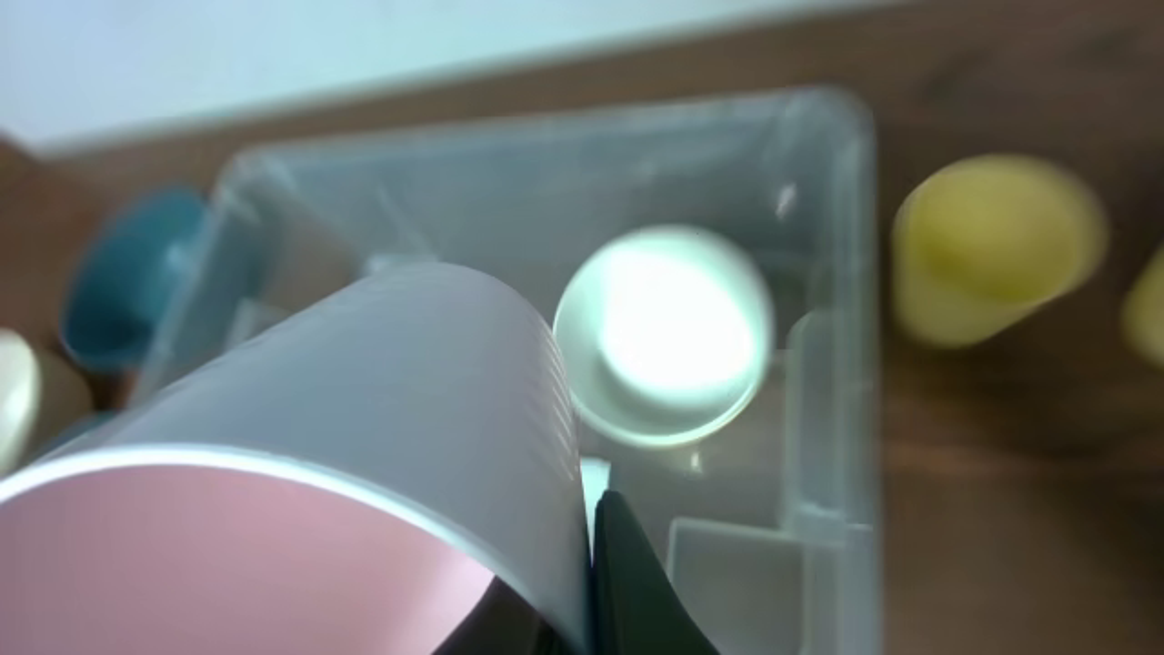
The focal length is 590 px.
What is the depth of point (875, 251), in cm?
36.8
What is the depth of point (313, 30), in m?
0.525
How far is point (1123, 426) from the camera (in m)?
0.294
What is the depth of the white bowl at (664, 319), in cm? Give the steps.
Physical size ≈ 12.2 cm
Edges: (638, 232), (697, 438)
Apparent size = √((697 − 638)² + (438 − 232)²) = 214 px
Distance from the camera = focal length × physical size ÷ apparent size = 590 × 12.2 ÷ 214 = 33.6 cm
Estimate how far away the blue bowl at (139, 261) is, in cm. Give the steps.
Physical size ≈ 17.5 cm
Edges: (81, 366), (181, 187)
Apparent size = √((181 − 81)² + (366 − 187)²) = 205 px
Distance from the camera = focal length × physical size ÷ apparent size = 590 × 17.5 ÷ 205 = 50.4 cm
